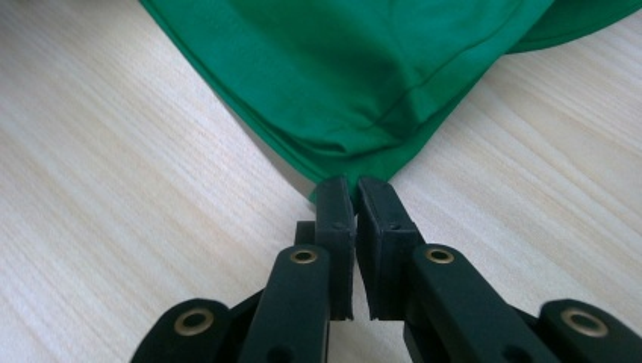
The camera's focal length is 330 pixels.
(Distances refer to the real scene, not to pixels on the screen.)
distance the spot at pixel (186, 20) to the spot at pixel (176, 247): 3.8 in.
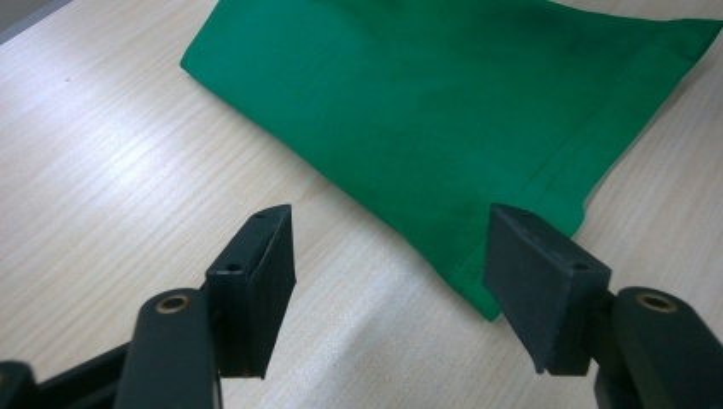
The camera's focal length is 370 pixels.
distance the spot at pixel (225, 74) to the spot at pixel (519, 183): 7.2 in.
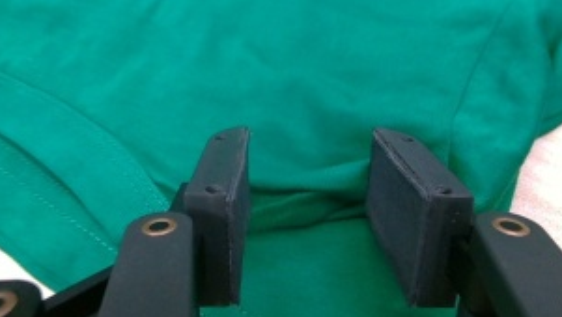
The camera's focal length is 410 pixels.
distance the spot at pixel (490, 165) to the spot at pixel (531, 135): 0.9 in.
